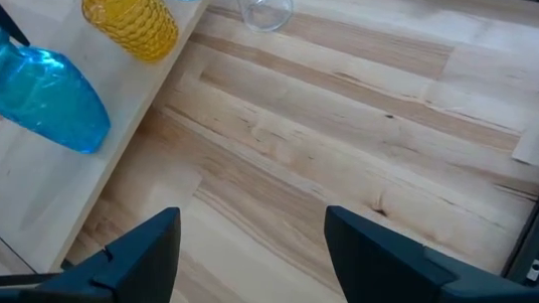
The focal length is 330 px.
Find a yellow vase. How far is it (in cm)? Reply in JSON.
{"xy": [125, 9], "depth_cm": 29.1}
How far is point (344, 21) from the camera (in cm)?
34.6
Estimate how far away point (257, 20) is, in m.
0.384
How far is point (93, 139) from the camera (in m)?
0.330
